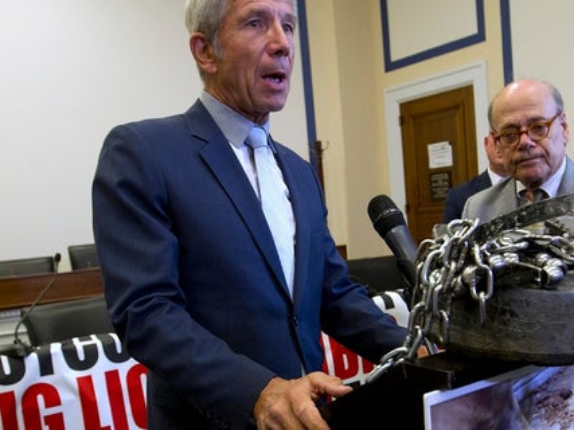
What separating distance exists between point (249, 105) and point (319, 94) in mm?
5064

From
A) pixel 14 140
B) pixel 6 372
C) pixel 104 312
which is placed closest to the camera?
pixel 6 372

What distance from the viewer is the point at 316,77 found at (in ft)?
19.4

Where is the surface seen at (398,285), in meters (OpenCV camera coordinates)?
(0.56, 0.35, 2.97)

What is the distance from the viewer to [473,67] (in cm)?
472

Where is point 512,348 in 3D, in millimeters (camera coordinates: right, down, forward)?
(145, 86, 379)

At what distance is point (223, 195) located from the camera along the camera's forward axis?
3.00 ft

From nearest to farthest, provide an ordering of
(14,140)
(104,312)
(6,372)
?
(6,372), (104,312), (14,140)

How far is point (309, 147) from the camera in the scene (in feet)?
19.7

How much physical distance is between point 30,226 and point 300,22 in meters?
3.16

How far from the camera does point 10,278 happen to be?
3.47 metres

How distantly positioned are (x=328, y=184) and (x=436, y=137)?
3.85ft

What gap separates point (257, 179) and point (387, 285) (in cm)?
211

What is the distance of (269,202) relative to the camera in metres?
0.99

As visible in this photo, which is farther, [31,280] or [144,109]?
[144,109]

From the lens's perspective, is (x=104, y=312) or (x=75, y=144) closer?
(x=104, y=312)

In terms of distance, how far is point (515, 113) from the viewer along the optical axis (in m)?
1.41

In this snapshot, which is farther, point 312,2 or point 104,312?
point 312,2

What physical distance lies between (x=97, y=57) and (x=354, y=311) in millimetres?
4725

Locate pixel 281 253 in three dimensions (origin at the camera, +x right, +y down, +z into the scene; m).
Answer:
(-0.01, 0.06, 0.95)

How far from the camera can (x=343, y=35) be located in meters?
5.62

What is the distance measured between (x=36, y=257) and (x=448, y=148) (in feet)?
11.4

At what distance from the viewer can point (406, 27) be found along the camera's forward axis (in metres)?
5.34
